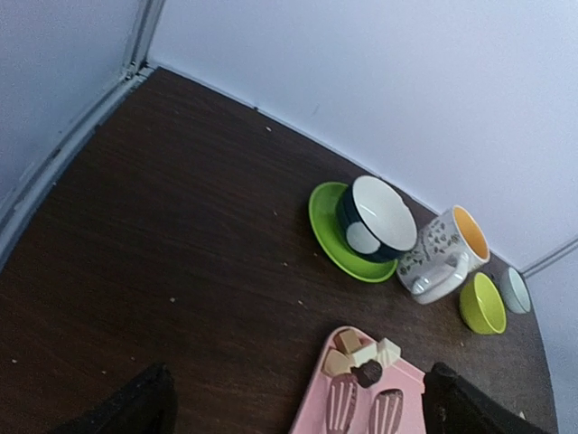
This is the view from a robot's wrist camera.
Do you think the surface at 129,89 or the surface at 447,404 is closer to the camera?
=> The surface at 447,404
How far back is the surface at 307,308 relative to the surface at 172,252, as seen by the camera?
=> Approx. 4.7 centimetres
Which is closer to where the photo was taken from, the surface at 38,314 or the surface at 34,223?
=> The surface at 38,314
